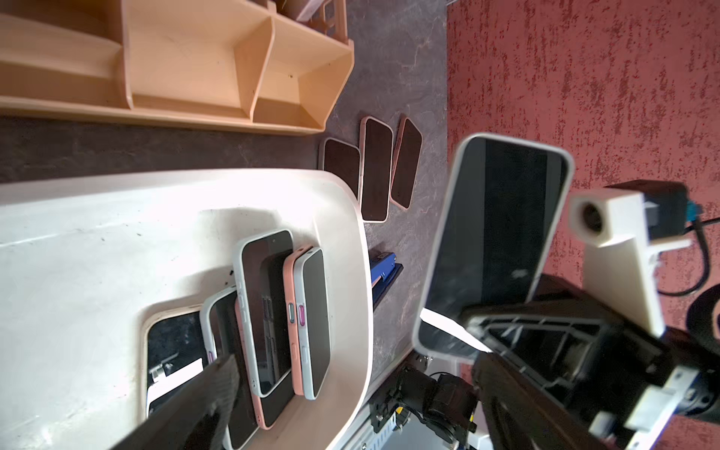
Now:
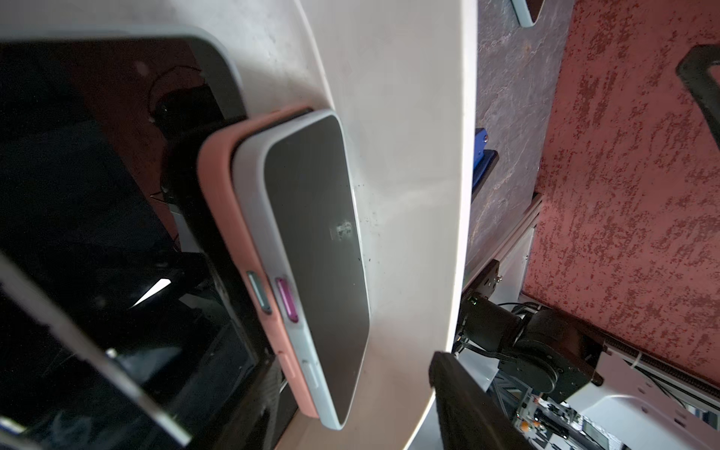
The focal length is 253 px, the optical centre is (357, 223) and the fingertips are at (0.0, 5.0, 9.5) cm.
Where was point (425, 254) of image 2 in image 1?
[355, 309]
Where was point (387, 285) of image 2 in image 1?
[338, 330]
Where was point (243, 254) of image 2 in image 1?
[289, 295]
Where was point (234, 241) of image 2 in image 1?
[288, 290]
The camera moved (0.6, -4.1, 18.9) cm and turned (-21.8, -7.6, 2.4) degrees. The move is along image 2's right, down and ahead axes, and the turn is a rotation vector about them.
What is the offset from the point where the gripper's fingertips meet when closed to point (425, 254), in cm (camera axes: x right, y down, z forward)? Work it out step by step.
In image 1: (355, 309)
Lens distortion: small, but non-square pixels can throw off triangulation
Estimated depth ≈ 14.0 cm
Right of the camera = (x - centre x) · depth / focal length = (425 - 357) · 14.0 / 253 = 3.8 cm
Down from the camera = (y - centre y) · depth / focal length = (254 - 223) · 14.0 / 253 = 1.7 cm
From the fingertips = (right, down, depth) - fingertips = (3.8, 1.7, 14.0) - (0.0, 5.0, 9.5) = (3.8, -3.3, 4.5) cm
Between the fingers? no
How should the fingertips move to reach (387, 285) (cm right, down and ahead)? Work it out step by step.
In image 1: (338, 330)
Lens distortion: small, but non-square pixels can throw off triangulation
Estimated depth ≈ 17.3 cm
Right of the camera ≈ 2.0 cm
Down from the camera ≈ 4.0 cm
From the fingertips = (right, down, depth) - fingertips = (2.0, 4.0, 17.3) - (0.0, 5.0, 9.5) = (2.0, -1.0, 7.8) cm
Between the fingers? no
